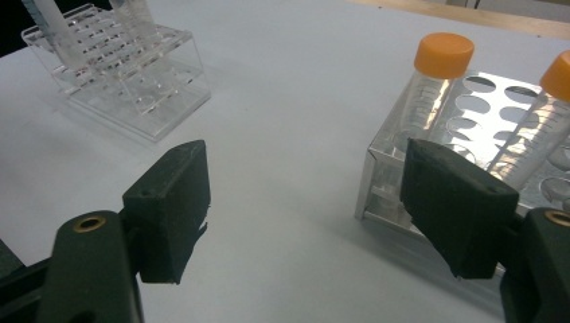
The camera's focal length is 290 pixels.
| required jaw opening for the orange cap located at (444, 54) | 2.0 cm |
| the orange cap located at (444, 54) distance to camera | 11.4 cm |
